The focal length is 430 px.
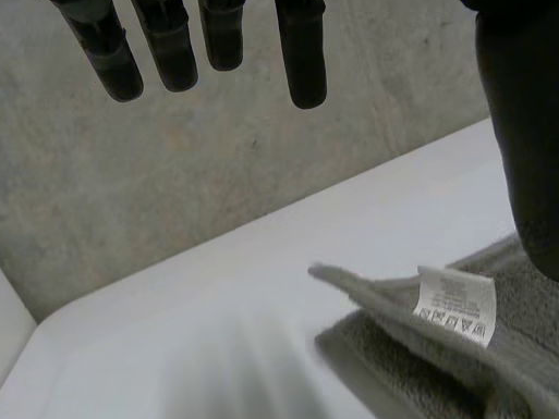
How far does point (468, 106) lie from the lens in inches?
27.44

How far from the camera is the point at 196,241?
0.590 m

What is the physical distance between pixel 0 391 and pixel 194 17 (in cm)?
46.6

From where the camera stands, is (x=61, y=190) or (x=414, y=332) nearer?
(x=414, y=332)

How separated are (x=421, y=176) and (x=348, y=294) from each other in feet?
0.779

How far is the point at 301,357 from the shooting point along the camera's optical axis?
331 mm

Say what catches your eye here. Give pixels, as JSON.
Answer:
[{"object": "label", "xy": [456, 306]}]

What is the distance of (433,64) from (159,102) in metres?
0.422

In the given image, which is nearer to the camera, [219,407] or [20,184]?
[219,407]

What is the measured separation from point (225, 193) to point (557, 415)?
1.489 ft

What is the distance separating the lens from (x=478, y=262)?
0.348 metres

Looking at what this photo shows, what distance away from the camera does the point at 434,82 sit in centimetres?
66.8

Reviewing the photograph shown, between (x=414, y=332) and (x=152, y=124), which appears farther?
(x=152, y=124)

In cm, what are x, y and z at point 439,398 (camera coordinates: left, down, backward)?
(-9.8, 11.6, -25.6)

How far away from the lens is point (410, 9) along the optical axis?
631 mm

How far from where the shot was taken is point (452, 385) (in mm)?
260

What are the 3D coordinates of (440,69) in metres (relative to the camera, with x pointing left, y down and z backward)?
(-0.259, -0.226, -0.668)

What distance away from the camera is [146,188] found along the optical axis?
555 mm
